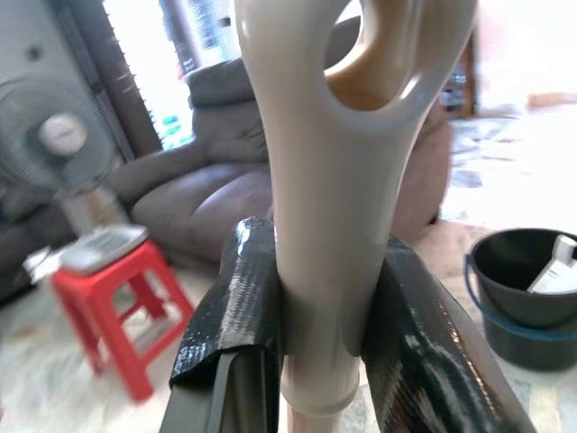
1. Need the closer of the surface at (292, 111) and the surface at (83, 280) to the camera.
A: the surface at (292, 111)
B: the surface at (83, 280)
A
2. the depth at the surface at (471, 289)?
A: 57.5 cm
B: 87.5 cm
B
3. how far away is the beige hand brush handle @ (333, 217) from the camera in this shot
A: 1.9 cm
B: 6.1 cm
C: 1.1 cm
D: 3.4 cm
B
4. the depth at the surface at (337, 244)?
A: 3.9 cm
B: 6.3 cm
B
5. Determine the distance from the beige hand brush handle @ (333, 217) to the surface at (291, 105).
2.0 cm
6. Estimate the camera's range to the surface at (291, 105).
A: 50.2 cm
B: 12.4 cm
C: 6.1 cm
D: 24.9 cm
C
